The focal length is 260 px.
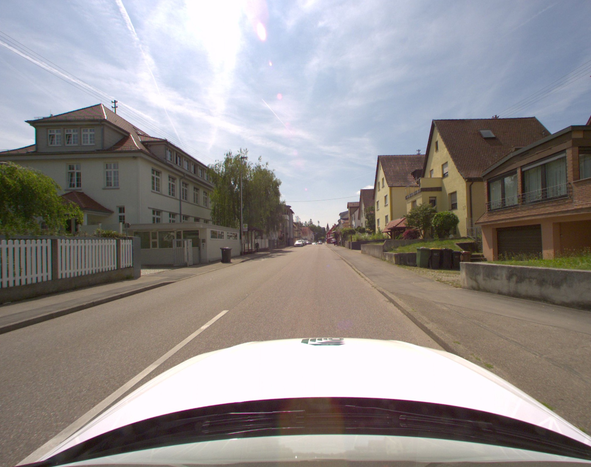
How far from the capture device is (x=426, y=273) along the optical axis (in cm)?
948

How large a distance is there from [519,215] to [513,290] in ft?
25.4

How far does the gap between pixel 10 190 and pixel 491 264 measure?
14.1 metres

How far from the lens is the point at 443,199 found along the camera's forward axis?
21335mm

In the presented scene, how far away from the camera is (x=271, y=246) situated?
43859 mm

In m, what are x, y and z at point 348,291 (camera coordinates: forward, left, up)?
(7.21, -1.51, -1.63)

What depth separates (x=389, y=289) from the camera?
6755mm

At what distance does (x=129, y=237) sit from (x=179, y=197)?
16040 millimetres

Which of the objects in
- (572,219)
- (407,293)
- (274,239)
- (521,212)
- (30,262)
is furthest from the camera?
(274,239)

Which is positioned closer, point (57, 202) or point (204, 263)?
point (57, 202)

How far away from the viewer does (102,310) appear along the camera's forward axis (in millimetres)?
6688

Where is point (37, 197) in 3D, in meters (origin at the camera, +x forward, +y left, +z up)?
(9.53, 8.49, 1.16)

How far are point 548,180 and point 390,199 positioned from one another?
80.0 ft

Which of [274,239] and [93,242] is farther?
[274,239]

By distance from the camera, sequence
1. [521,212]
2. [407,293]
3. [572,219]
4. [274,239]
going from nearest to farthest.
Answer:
[407,293]
[572,219]
[521,212]
[274,239]

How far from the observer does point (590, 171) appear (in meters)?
8.52

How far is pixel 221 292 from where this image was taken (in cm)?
798

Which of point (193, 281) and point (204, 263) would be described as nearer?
point (193, 281)

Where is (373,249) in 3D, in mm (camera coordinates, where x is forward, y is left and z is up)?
(18806, -5803, -1153)

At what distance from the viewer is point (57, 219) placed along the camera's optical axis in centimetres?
1031

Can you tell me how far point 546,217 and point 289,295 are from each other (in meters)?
10.8

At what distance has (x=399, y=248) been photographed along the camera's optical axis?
1444cm

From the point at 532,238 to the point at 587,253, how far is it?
6.71 meters
